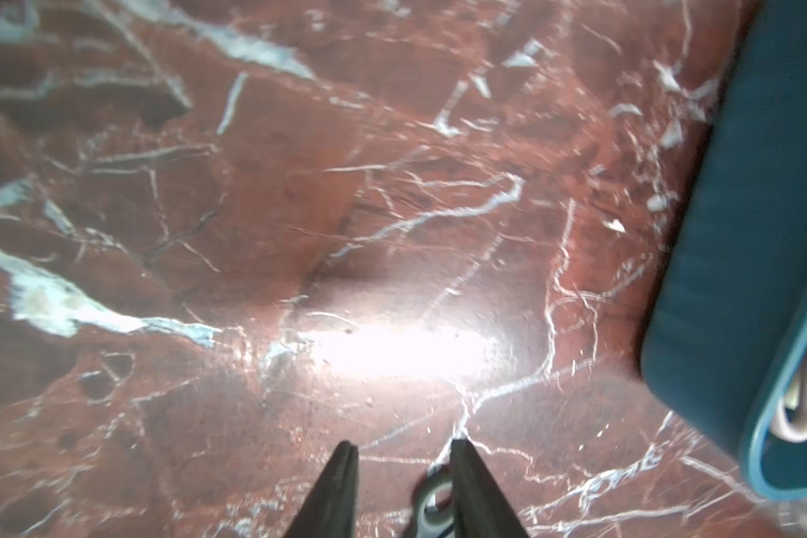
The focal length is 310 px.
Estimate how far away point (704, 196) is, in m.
0.159
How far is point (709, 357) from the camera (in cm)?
14.7
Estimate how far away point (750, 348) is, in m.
0.130
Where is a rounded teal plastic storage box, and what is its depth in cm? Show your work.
Pixel: (760, 253)
Edge pixels: (745, 45), (745, 478)
Apparent span = 478 − 45 = 433 px
Actual span ≈ 18.8 cm
Distance from the camera = focal length × actual span / apparent span = 310 × 18.8 / 433 = 13.5 cm
